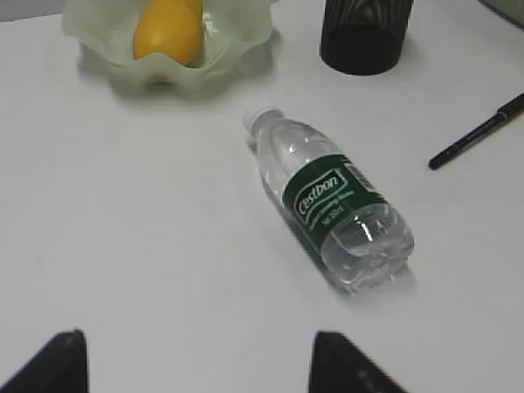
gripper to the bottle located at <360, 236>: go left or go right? Right
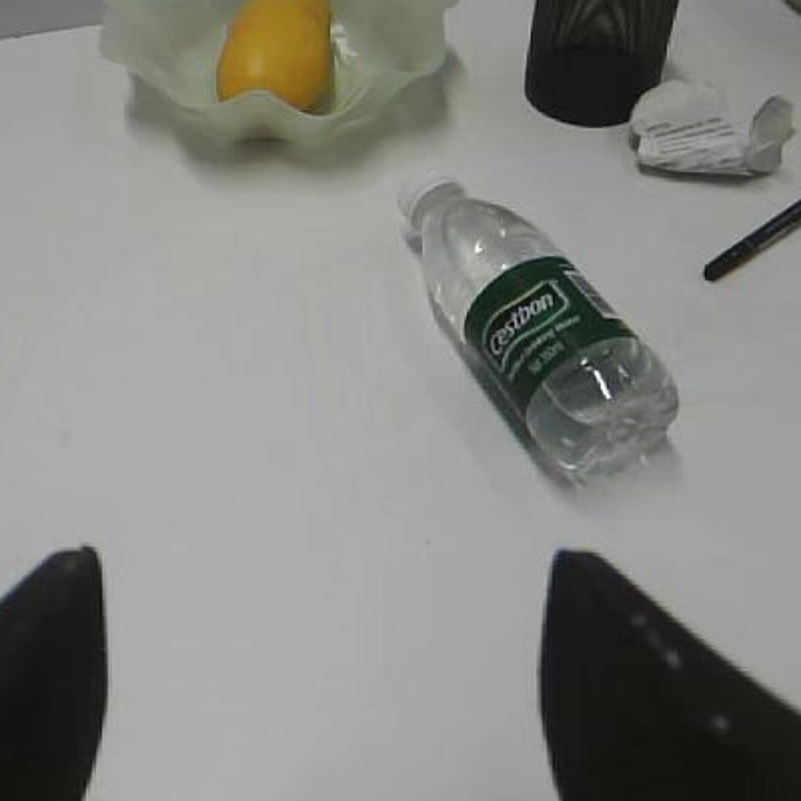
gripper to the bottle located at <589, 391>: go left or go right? Right
